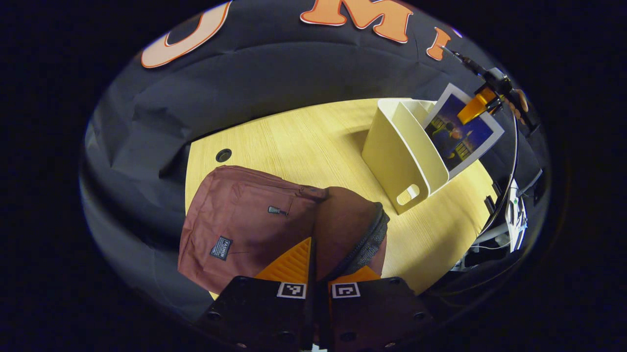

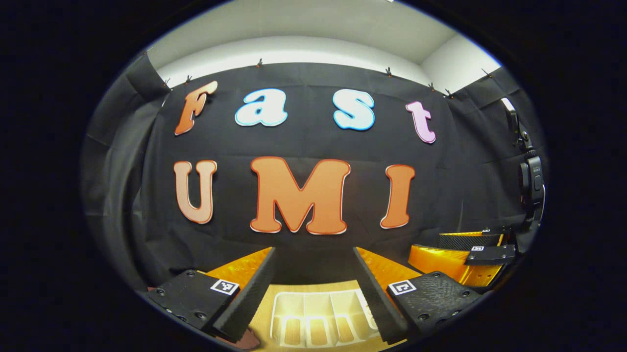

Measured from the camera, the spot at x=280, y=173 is 563mm away.
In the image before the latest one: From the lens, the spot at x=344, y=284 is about 66mm away.
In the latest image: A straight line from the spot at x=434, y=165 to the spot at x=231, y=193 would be 945mm long.
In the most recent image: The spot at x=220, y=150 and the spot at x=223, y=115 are 190mm apart.
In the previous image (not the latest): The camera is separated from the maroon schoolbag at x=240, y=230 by 250mm.
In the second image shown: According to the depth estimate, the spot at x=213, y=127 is 553mm from the camera.
